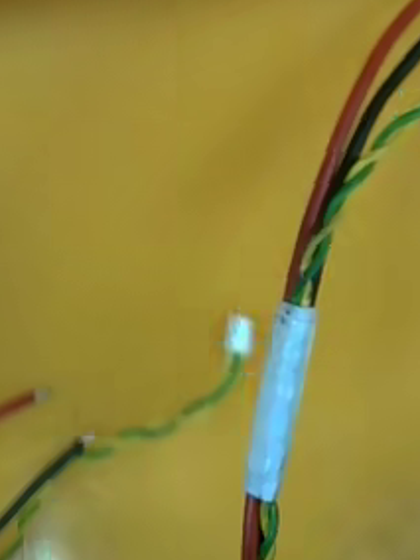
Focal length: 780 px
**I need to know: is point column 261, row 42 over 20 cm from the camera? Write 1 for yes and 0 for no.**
0

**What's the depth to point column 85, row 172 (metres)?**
0.121 m.

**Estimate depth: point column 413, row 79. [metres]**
0.116 m.

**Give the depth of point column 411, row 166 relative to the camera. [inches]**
4.7 in.

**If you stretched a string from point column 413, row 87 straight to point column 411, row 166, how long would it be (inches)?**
0.5 in.

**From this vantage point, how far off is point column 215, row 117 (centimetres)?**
11.8 cm.

